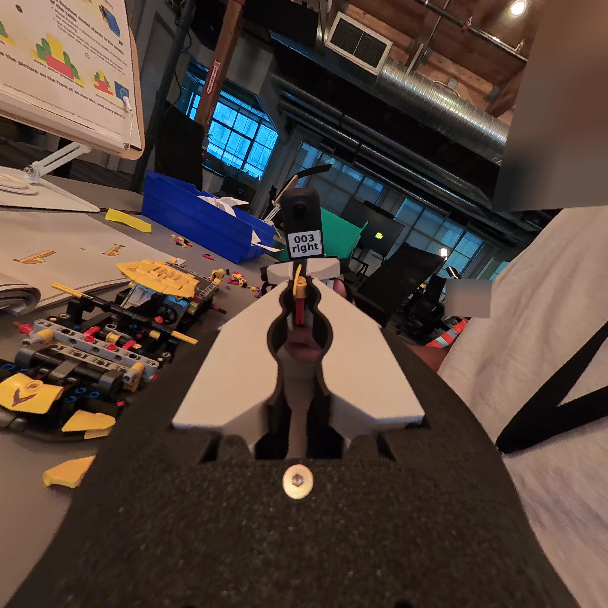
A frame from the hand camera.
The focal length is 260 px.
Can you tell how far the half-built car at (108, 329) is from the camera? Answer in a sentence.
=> That's 20.9 cm.
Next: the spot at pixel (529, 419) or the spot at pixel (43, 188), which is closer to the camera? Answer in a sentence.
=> The spot at pixel (529, 419) is closest.
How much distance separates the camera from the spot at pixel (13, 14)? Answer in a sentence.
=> It's roughly 30.2 cm from the lens.
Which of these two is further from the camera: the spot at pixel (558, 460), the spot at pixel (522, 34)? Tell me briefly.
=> Probably the spot at pixel (522, 34).
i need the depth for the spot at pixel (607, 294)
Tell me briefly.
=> Close to 21.7 cm.
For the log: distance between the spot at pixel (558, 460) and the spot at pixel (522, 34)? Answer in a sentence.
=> My estimate is 422.5 cm.
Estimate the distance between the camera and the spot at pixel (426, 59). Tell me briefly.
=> Depth: 334.0 cm.
